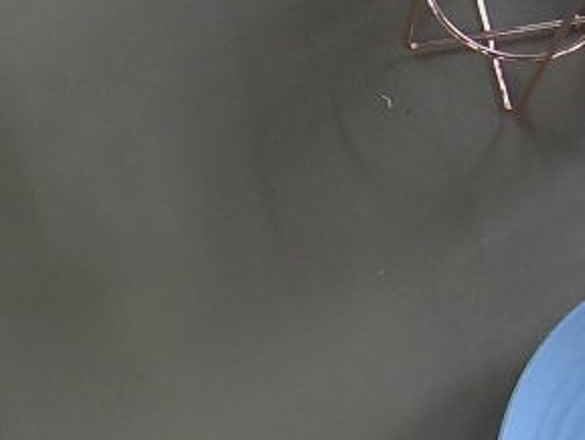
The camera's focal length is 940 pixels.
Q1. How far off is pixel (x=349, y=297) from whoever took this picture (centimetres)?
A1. 44.0 centimetres

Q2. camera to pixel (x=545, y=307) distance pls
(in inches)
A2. 17.4 inches

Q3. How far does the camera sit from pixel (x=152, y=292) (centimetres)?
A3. 43.8 centimetres

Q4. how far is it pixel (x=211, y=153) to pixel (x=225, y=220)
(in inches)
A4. 1.4 inches

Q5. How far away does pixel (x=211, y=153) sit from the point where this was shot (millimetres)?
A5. 461 millimetres

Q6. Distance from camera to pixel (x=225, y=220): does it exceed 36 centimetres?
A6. Yes

